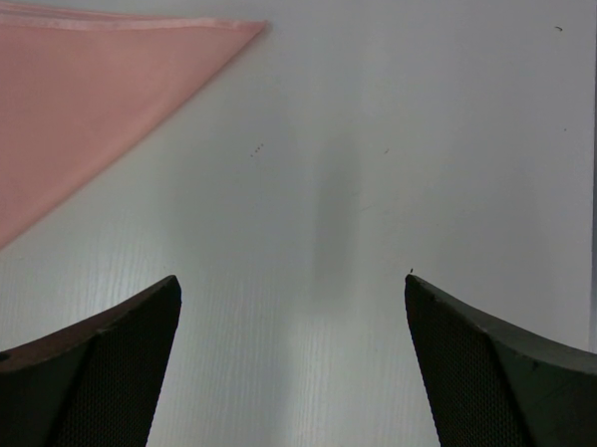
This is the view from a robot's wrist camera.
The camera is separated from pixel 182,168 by 30.6 centimetres.
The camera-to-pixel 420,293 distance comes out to 13.0 centimetres.
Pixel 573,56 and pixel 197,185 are 34.1 centimetres apart.
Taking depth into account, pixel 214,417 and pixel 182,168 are 19.3 centimetres apart.
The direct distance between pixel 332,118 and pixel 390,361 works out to 19.9 centimetres.
